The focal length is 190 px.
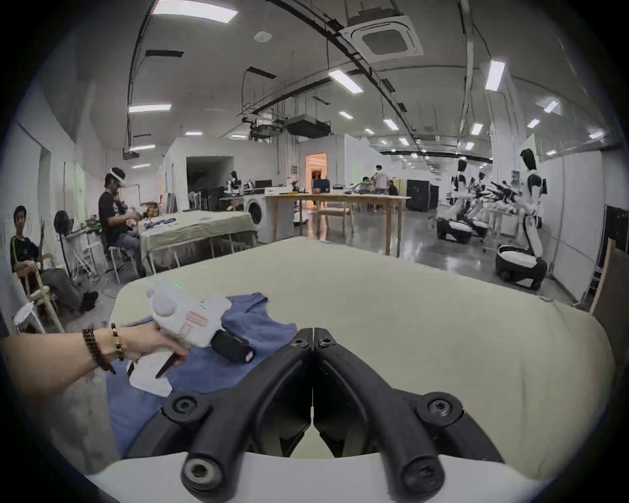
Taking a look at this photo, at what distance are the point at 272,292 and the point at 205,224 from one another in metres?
1.336

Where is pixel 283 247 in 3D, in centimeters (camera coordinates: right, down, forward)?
(-18.2, -2.7, 108.5)

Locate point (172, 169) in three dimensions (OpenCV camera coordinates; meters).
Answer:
(-4.993, -2.899, 4.847)

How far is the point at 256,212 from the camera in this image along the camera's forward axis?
2.657 metres

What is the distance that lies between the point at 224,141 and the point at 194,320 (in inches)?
301.69

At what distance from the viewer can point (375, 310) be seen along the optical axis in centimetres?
48.8

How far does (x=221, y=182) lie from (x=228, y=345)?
7751 millimetres

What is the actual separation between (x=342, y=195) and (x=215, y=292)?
152.0 cm

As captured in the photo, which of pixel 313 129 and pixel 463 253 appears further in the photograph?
pixel 313 129

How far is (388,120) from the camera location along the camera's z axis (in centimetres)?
533.4

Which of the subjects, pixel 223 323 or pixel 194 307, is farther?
pixel 223 323

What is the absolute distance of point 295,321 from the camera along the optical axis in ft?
1.487

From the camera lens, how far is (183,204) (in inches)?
206.30

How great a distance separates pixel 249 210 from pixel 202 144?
508.3 centimetres

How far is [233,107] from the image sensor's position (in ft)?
16.374

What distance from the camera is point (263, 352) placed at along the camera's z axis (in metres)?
0.343

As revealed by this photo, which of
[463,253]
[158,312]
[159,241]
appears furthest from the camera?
[463,253]

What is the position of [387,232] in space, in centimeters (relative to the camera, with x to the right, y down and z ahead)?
(68.7, -18.5, 165.7)

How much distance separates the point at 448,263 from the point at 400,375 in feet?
7.566

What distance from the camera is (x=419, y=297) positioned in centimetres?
54.1

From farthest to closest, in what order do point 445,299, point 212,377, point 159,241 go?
1. point 159,241
2. point 445,299
3. point 212,377

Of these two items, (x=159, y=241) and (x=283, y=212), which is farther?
(x=283, y=212)

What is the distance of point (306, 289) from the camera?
60.9cm
